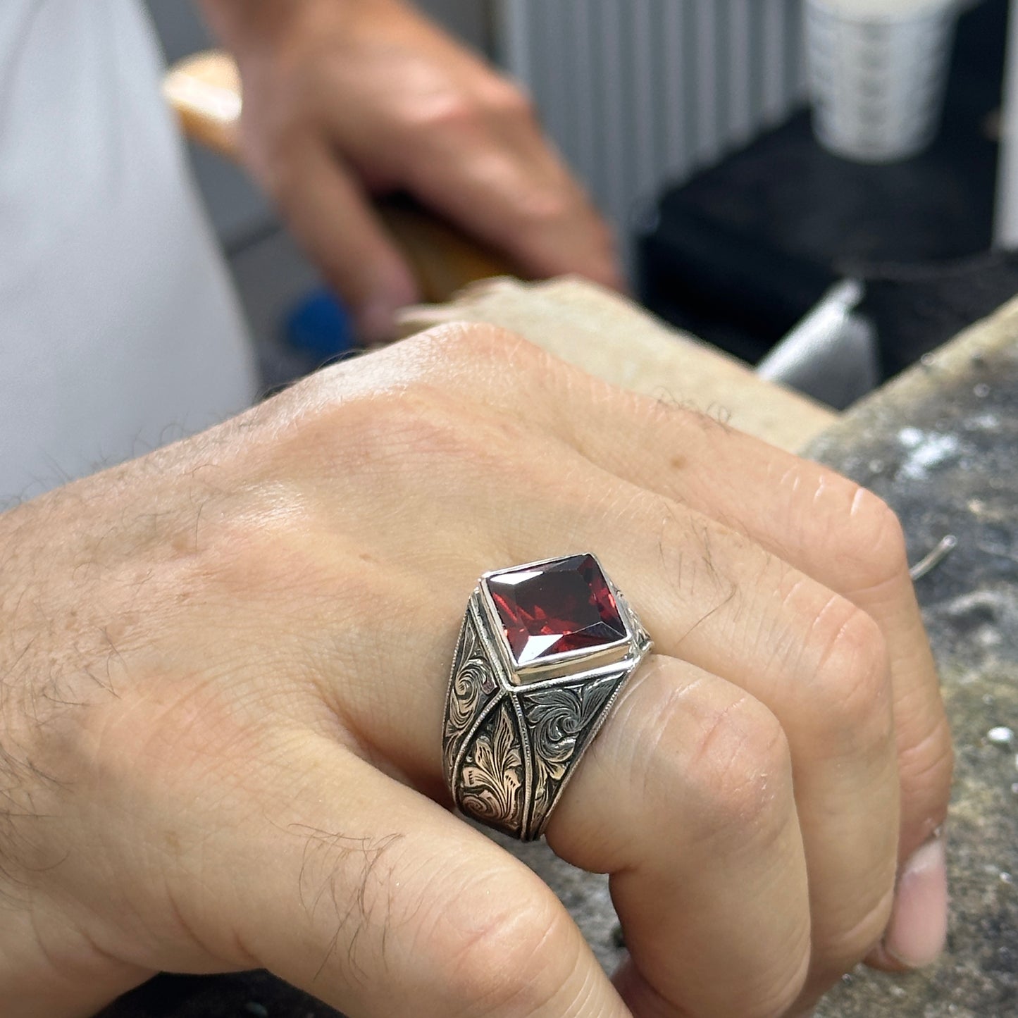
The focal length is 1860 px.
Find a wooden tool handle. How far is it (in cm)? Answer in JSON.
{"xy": [401, 215], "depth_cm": 57.7}
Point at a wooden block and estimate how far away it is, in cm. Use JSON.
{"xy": [634, 354], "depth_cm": 44.6}
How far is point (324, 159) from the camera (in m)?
0.569
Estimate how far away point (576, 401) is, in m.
0.368
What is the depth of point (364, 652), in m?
0.327
